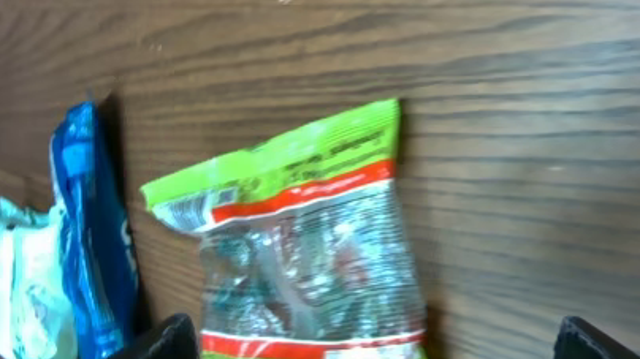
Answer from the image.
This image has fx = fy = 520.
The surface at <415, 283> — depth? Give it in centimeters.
about 21.7 cm

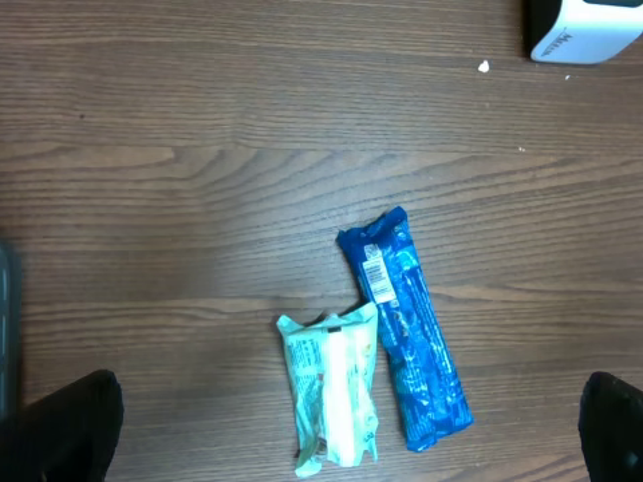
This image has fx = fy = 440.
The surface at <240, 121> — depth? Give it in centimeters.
about 36.6 cm

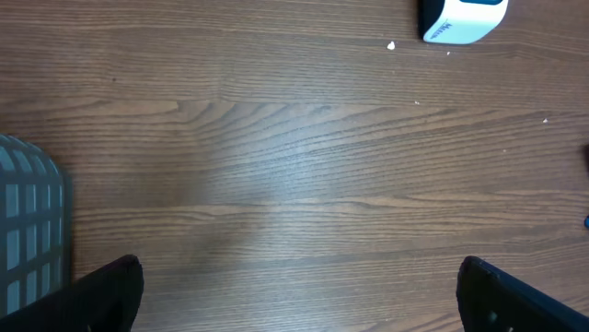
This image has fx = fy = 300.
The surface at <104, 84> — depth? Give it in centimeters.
about 33.5 cm

